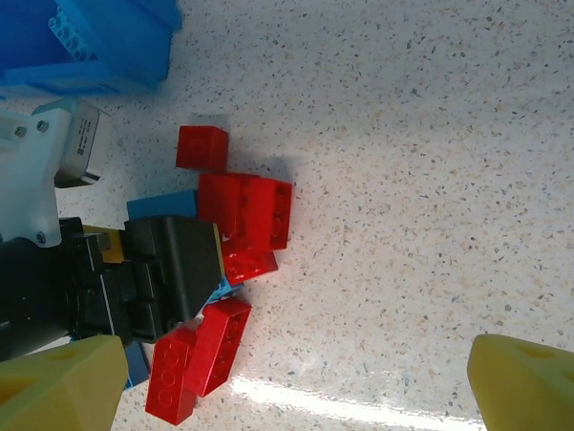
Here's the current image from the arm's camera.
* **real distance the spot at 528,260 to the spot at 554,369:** 0.167 m
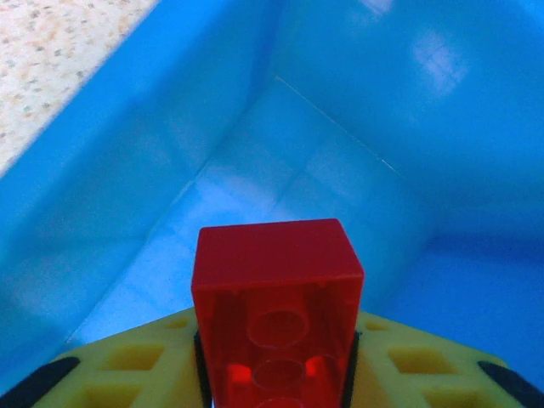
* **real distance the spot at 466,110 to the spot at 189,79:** 0.098 m
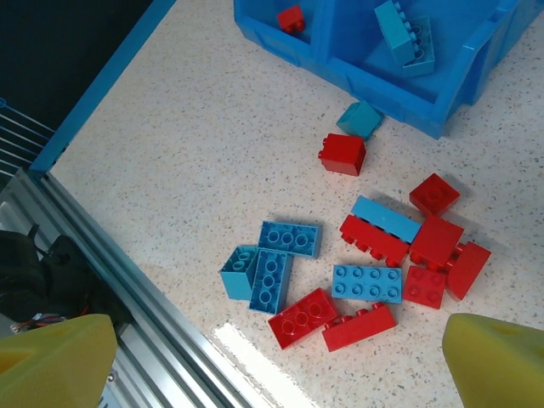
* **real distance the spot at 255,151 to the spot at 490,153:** 0.261 m
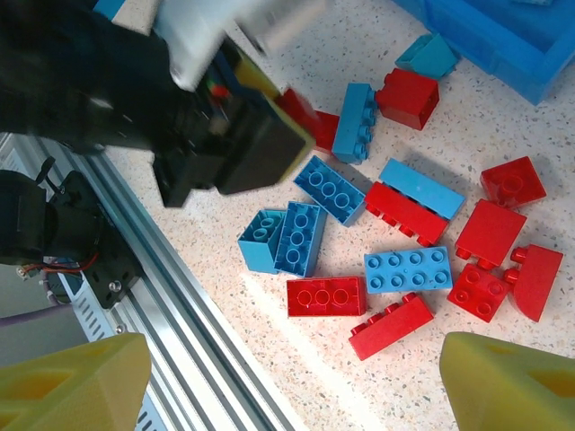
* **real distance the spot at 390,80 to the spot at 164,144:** 0.201 m
